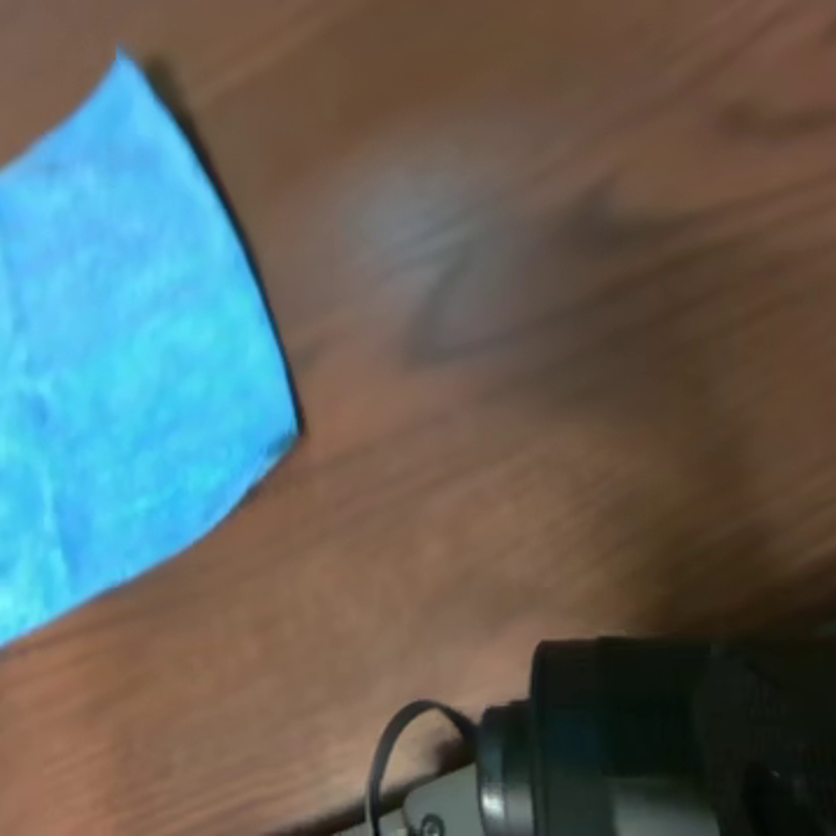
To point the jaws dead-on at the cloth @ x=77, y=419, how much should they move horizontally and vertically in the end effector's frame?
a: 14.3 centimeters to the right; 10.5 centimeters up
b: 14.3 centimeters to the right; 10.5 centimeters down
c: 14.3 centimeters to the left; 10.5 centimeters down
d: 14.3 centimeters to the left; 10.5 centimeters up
c
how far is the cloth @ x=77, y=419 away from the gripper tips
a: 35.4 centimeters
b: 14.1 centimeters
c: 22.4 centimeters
a
